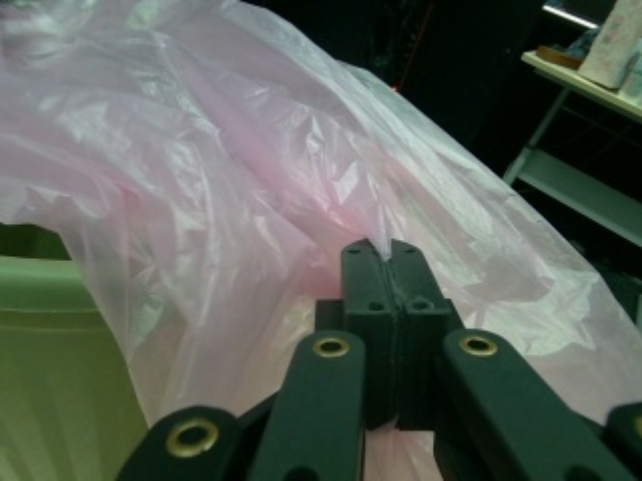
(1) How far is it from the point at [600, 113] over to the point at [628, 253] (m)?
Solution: 0.634
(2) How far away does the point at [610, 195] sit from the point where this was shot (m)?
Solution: 1.652
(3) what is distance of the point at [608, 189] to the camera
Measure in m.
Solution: 1.652
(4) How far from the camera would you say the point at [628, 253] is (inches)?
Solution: 71.2
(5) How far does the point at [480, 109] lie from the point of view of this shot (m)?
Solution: 1.561
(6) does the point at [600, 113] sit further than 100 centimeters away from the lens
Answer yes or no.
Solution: Yes.
